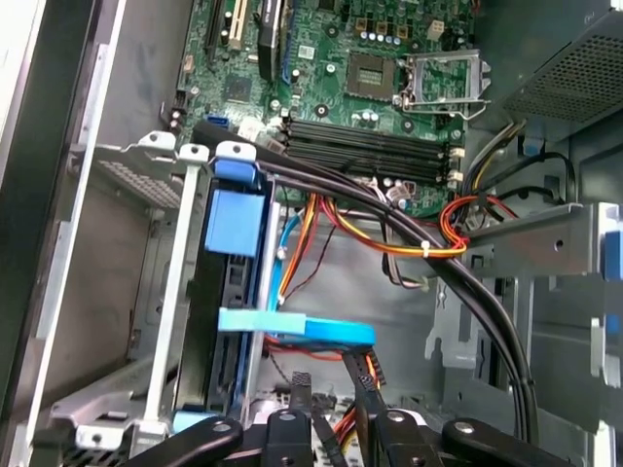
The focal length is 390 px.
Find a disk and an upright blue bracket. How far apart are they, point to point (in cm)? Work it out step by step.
Disk: pixel (232, 222), depth ≈ 16.5 cm
Upright blue bracket: pixel (235, 195), depth ≈ 16.7 cm
Gap across the image ≈ 1.2 cm
Depth gap = 16.7 - 16.5 = 0.2 cm
Total distance = sqrt(gap across the image^2 + depth gap^2) = sqrt(1.2^2 + 0.2^2) = 1.2 cm
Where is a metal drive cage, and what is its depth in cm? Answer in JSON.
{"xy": [170, 286], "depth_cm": 16.2}
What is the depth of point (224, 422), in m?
0.106
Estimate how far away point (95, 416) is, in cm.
16.0
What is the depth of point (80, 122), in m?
0.154
